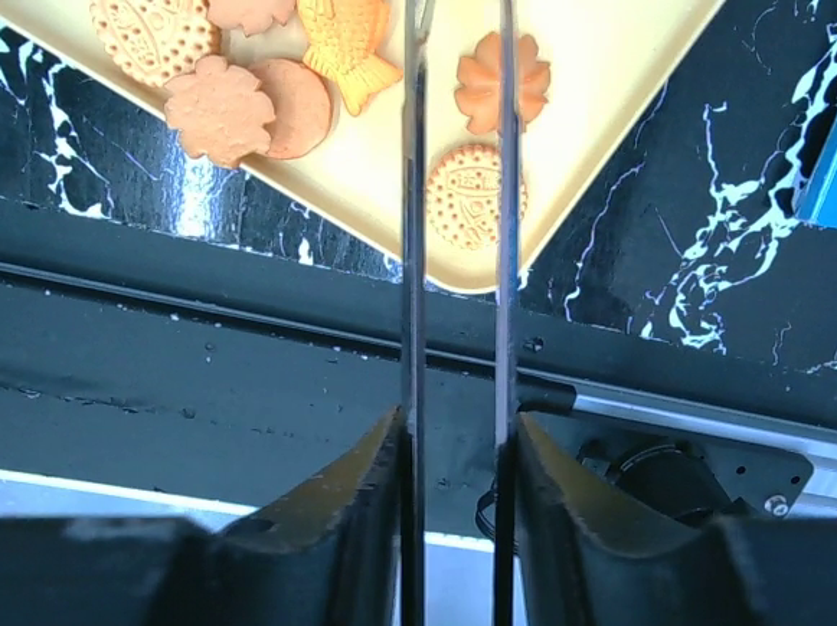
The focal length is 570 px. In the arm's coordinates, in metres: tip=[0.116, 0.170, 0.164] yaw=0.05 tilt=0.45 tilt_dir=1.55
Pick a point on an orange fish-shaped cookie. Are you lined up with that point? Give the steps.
Orange fish-shaped cookie: pixel (343, 29)
Going straight down, the gripper lands at: (454, 268)
Offset right in the picture ≈ -0.043 m
Offset up in the picture ≈ 0.105 m
Picture right, in the arm's axes = (cos(yaw), sin(yaw)) = (cos(0.05), sin(0.05)) = (0.999, 0.050)
Picture up, in the arm's axes = (-sin(yaw), cos(yaw)) = (-0.050, 0.999)
Move = offset right × picture right + offset up × picture up = -0.043 × (0.999, 0.050) + 0.105 × (-0.050, 0.999) = (-0.048, 0.103) m
New position = tip + move = (0.116, 0.170) + (-0.048, 0.103) = (0.068, 0.273) m
Length of the move = √((-0.048)² + 0.103²) = 0.114 m
Lined up (within 0.02 m)? 0.114 ≥ 0.02, so no
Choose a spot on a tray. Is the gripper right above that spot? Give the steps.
Tray: pixel (612, 51)
Going straight down, the gripper lands at: (454, 268)
Offset right in the picture ≈ 0.073 m
Offset up in the picture ≈ 0.097 m
Picture right, in the arm's axes = (cos(yaw), sin(yaw)) = (cos(0.05), sin(0.05)) = (0.999, 0.050)
Picture up, in the arm's axes = (-sin(yaw), cos(yaw)) = (-0.050, 0.999)
Move = offset right × picture right + offset up × picture up = 0.073 × (0.999, 0.050) + 0.097 × (-0.050, 0.999) = (0.068, 0.101) m
New position = tip + move = (0.116, 0.170) + (0.068, 0.101) = (0.184, 0.271) m
Length of the move = √(0.068² + 0.101²) = 0.122 m
Lined up (within 0.02 m)? 0.122 ≥ 0.02, so no
